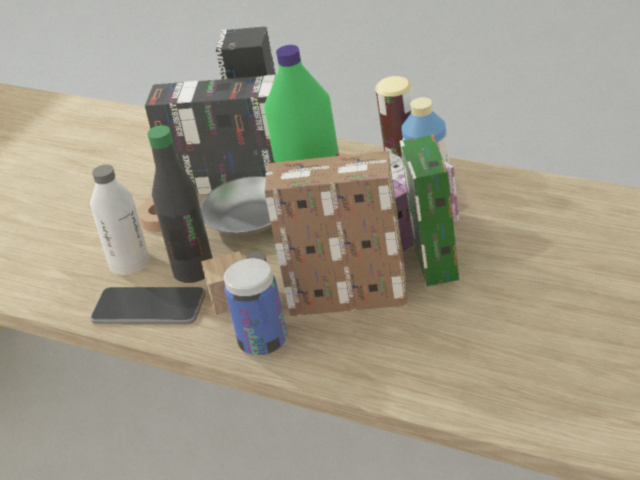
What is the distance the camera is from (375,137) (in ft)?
10.577

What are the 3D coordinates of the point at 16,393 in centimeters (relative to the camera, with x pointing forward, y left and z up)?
(265.5, 60.7, -30.7)

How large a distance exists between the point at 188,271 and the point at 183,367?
0.164m

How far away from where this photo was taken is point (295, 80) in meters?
1.700

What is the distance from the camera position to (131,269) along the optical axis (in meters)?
1.884

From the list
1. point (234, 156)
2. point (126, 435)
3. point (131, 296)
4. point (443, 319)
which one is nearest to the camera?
point (443, 319)

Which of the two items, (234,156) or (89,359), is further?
(89,359)

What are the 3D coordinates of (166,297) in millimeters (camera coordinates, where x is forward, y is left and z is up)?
(1818, 210, -79)

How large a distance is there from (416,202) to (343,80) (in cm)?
182.1

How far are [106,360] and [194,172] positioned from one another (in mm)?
814

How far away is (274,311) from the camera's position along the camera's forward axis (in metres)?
1.671

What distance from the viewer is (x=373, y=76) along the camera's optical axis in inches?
136.31

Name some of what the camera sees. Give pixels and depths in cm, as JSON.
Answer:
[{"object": "box", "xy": [430, 209], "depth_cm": 169.5}, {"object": "can", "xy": [393, 110], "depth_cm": 193.7}]

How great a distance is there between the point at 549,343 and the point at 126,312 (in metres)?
0.571

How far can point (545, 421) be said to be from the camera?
5.049 ft

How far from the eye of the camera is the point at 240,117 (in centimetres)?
193.3

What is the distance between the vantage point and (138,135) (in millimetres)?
2194

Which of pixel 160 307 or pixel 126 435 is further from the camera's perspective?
pixel 126 435
